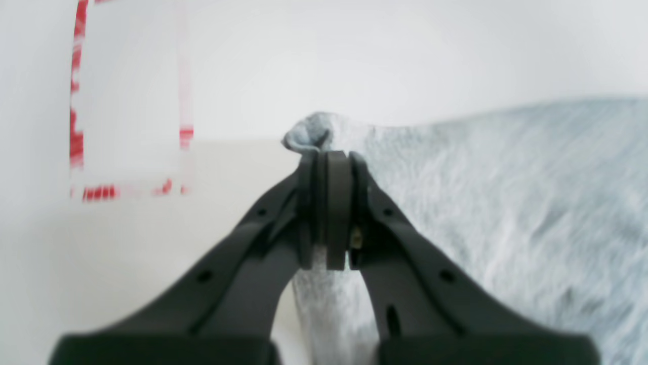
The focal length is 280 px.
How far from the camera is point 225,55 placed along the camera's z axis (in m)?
0.185

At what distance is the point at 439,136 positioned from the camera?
0.164m

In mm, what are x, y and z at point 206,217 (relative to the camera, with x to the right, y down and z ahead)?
(-76, 20, 170)

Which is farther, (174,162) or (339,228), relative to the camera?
(174,162)

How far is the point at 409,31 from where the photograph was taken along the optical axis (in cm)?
18.0

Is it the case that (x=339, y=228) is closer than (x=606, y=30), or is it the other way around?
(x=339, y=228)

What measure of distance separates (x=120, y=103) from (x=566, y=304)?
0.297 metres

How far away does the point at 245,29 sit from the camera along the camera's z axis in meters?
0.187

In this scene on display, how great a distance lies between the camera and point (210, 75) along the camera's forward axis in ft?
0.603

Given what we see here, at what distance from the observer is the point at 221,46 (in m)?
0.187

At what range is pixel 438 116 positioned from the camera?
16.9cm

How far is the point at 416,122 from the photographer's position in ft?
0.554

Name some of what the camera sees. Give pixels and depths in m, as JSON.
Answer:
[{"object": "red tape rectangle", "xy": [81, 111], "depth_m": 0.187}]

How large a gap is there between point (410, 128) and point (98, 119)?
206 millimetres

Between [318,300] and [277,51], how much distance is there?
0.520 feet

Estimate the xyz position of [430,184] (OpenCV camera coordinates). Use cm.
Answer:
(5.7, -0.1, 15.6)

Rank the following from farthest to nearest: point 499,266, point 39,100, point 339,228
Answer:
point 39,100 > point 499,266 > point 339,228
